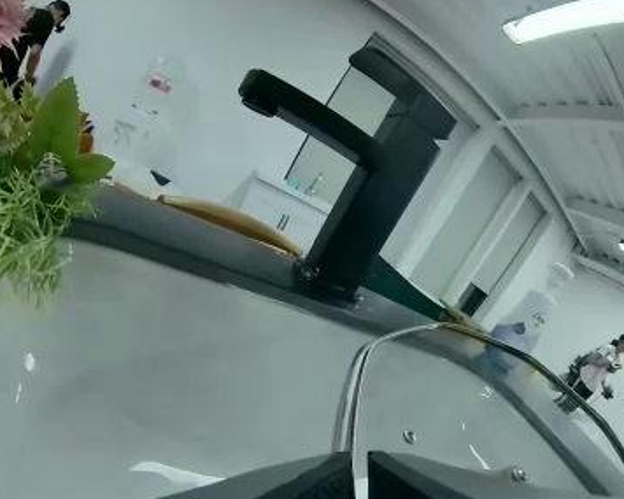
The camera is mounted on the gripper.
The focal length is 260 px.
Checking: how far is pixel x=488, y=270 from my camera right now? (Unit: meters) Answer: Roughly 3.46 meters.
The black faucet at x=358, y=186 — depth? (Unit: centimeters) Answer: About 21 centimeters from the camera.
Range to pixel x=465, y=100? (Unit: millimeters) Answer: I'd say 2660 millimeters.
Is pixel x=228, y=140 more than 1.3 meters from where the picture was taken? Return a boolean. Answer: True
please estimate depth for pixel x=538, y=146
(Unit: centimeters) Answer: It's 265 centimeters away.
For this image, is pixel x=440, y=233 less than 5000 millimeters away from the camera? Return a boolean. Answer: True
